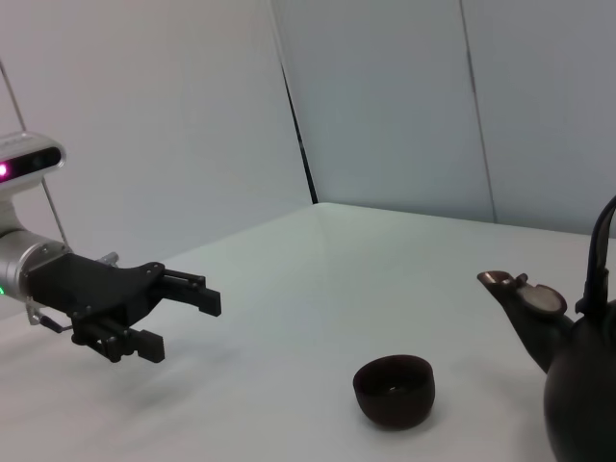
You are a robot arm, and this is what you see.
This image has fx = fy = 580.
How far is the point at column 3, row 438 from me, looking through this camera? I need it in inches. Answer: 18.4
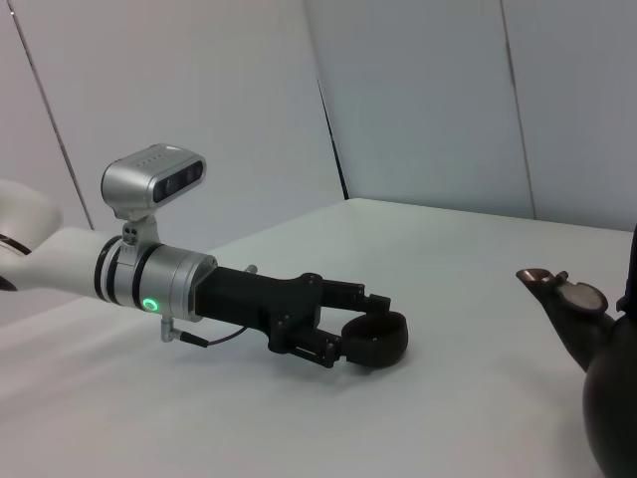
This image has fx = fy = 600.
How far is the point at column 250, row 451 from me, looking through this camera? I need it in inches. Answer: 15.4
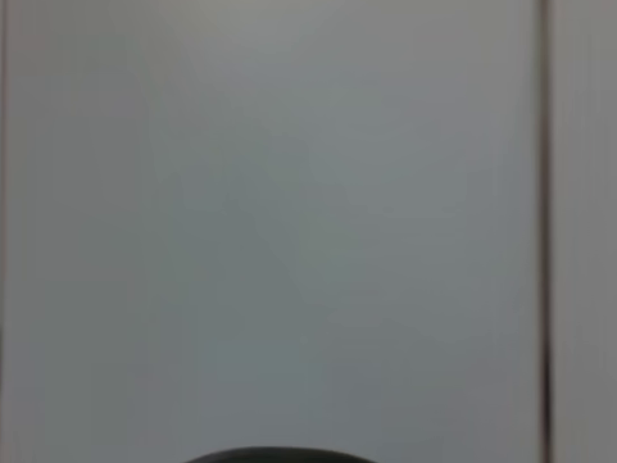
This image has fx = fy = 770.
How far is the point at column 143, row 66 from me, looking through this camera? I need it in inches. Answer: 20.4
